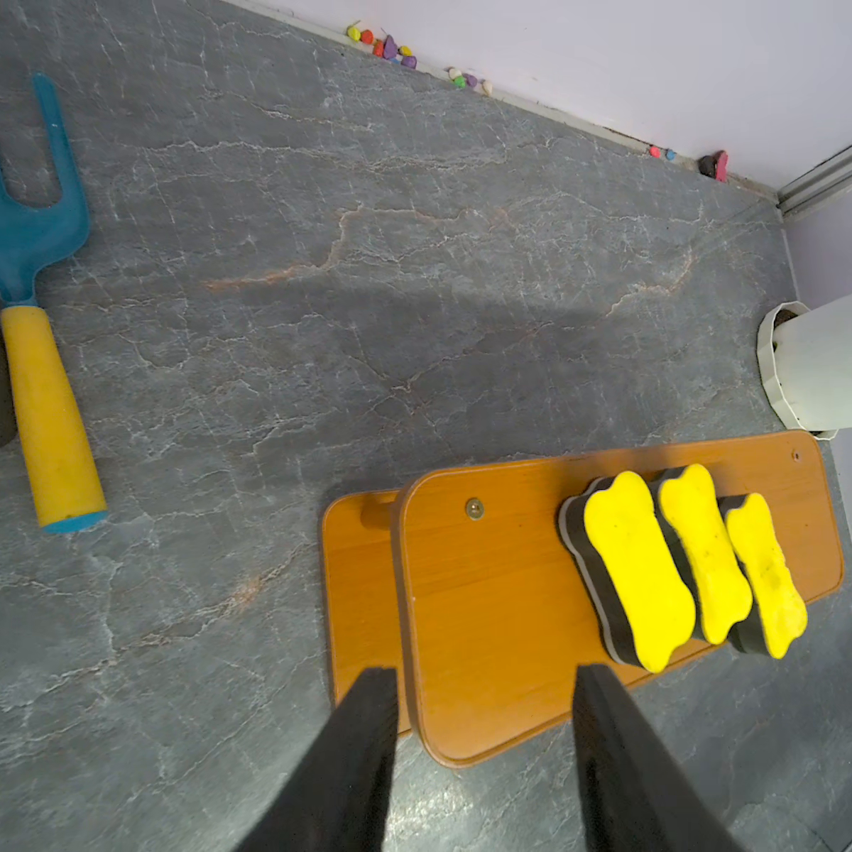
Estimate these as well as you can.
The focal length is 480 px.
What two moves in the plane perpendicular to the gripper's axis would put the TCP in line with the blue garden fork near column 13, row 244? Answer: Move the gripper 0.227 metres left and 0.055 metres up.
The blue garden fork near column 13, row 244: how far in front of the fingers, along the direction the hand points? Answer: Estimated 0.183 metres.
